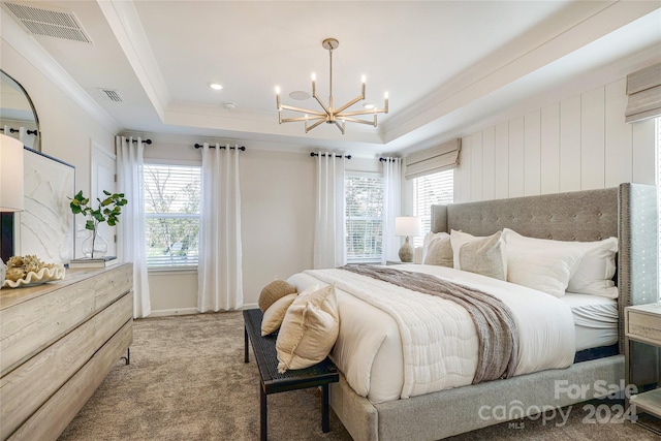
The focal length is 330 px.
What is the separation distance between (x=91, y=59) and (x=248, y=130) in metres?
2.05

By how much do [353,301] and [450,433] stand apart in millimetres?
854

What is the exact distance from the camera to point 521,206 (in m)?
3.21

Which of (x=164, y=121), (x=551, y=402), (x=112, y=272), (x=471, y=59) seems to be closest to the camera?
(x=551, y=402)

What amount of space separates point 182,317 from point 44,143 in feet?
8.99

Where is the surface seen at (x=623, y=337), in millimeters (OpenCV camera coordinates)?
(2007, 800, 2232)

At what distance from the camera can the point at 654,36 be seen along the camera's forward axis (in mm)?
2125

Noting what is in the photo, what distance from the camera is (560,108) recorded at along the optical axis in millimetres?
2996

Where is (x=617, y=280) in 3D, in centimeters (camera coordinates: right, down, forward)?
(210, 44, 238)

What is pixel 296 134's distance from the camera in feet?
15.0

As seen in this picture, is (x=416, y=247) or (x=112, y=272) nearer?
(x=112, y=272)

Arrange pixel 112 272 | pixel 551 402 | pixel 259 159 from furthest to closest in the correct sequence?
pixel 259 159 → pixel 112 272 → pixel 551 402

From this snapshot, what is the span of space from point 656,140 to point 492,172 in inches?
58.8

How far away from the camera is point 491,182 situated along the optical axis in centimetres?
378

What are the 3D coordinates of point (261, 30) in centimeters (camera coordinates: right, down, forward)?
(-53, -147, 252)

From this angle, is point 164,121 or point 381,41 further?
point 164,121

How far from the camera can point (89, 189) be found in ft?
11.0

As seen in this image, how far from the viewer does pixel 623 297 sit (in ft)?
7.37

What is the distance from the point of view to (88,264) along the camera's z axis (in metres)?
2.47

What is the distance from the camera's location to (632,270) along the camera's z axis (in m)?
2.23

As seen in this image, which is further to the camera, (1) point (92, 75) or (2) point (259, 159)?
(2) point (259, 159)

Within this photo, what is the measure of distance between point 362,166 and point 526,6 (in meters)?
3.44

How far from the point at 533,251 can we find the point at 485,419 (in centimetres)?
149
